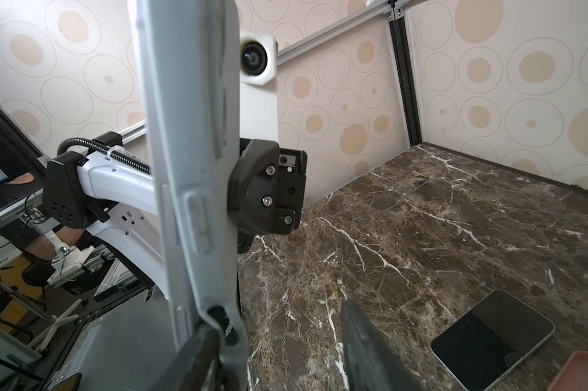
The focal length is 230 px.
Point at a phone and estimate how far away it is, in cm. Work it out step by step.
Pixel: (489, 341)
Edges: (450, 373), (530, 307)
Apparent size = √((530 - 450)² + (373 - 307)²) = 104 px
True size ≈ 14.6 cm
Depth = focal length × true size / apparent size = 230 × 14.6 / 104 = 32.3 cm
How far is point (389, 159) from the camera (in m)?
0.862
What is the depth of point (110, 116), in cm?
59.4
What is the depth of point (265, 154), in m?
0.157
